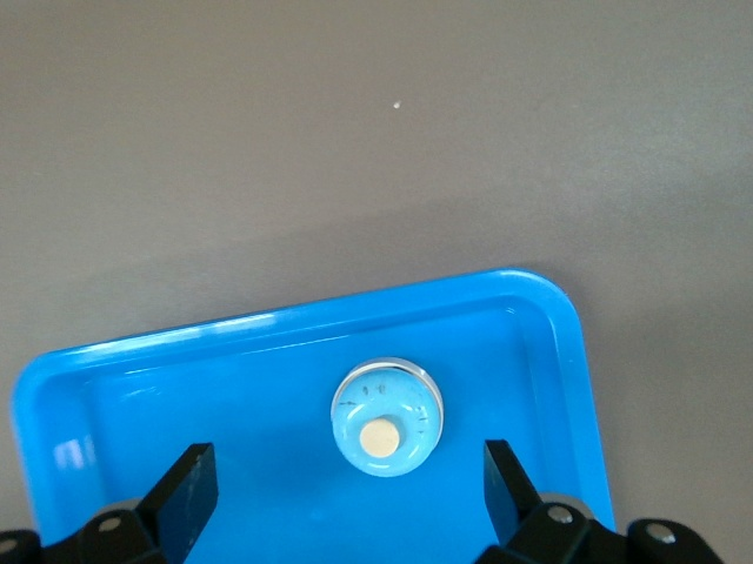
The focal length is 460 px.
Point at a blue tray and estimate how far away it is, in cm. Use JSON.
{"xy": [106, 411], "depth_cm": 29.8}
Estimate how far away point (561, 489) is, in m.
0.252
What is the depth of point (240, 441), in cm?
28.7
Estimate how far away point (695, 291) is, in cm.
24.9
